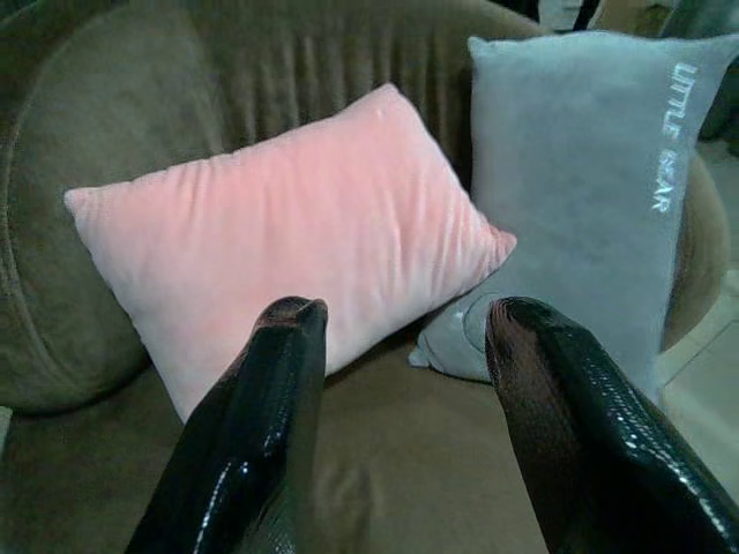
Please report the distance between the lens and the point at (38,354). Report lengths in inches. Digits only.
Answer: 15.9
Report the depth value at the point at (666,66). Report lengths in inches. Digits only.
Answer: 17.8
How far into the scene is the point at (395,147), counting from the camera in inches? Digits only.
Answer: 19.2
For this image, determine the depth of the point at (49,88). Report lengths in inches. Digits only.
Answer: 16.1
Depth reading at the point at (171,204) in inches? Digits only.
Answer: 16.3
